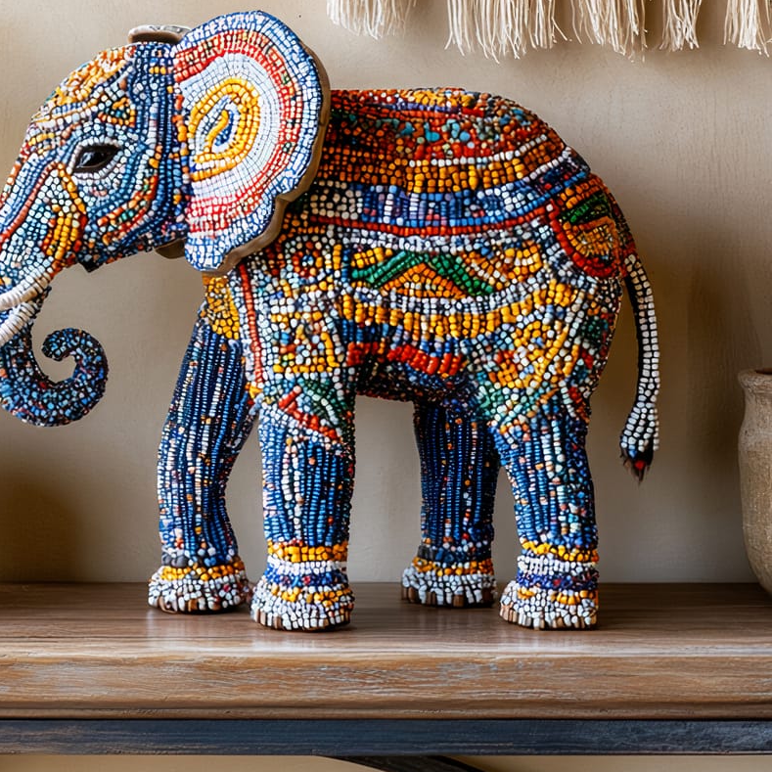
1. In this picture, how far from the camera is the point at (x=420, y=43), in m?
1.157
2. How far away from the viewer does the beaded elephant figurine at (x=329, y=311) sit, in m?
0.985
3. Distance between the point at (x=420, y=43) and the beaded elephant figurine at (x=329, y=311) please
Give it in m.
0.226
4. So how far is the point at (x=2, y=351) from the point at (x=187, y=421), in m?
0.101
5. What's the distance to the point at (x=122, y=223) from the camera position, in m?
1.009
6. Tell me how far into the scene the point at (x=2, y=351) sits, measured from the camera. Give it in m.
1.032
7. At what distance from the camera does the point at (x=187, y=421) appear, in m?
1.049
